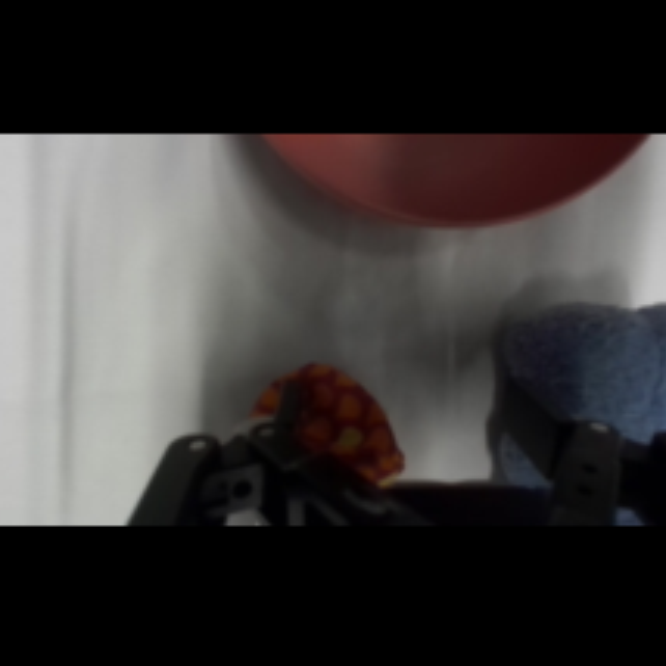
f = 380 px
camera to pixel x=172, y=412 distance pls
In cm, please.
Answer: 18.0 centimeters
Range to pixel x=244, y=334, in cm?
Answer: 18.0 centimeters
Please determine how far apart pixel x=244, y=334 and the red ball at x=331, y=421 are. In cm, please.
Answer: 6.4 centimeters
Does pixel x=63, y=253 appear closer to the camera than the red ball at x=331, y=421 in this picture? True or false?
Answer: false
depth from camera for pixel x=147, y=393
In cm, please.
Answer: 17.8 centimeters
